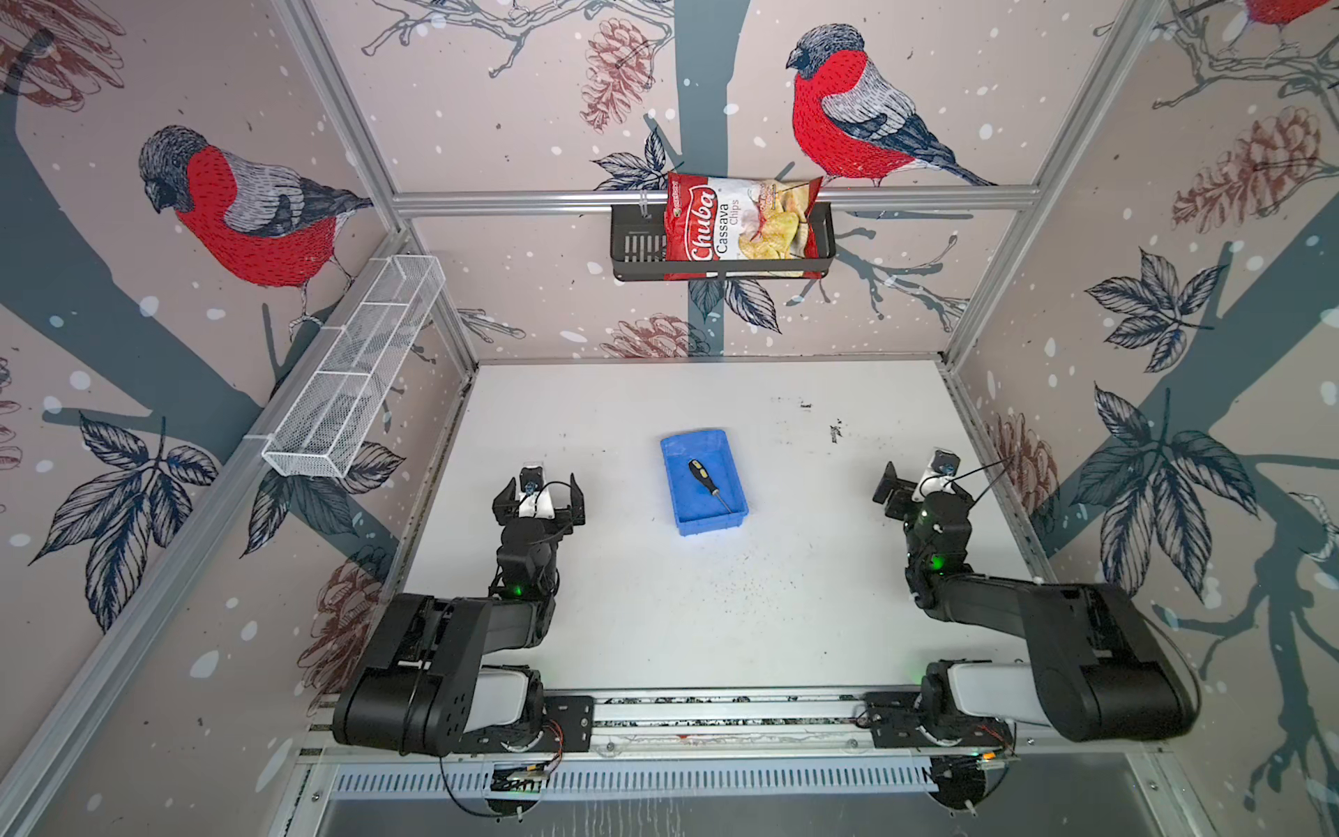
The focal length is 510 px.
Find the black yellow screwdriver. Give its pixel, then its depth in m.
(695, 466), 1.010 m
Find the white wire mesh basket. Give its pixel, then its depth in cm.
(326, 425), 71.6 cm
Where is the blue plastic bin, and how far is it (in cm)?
(697, 510), 98.3 cm
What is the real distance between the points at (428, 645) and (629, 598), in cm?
42.7
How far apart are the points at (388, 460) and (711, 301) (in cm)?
73.9
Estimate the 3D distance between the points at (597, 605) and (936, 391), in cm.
89.4
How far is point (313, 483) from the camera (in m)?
0.775
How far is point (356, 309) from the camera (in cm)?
81.3
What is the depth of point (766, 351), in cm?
126.2
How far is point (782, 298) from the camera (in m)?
1.160
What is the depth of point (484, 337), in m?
1.224
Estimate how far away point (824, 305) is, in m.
1.168
